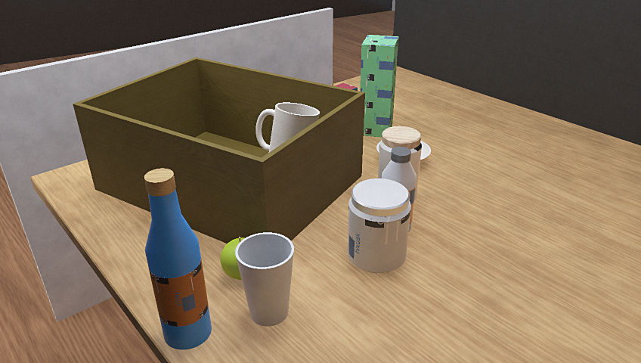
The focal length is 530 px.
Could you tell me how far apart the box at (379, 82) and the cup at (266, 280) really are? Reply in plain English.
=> Taking depth into account, the box at (379, 82) and the cup at (266, 280) are 59.9 cm apart.
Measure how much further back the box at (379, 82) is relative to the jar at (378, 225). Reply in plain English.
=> Compared with the jar at (378, 225), the box at (379, 82) is farther from the lens by 37.7 cm.
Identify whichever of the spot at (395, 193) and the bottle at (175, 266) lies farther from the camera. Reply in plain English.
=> From the camera's viewpoint, the farther of the spot at (395, 193) and the bottle at (175, 266) is the spot at (395, 193).
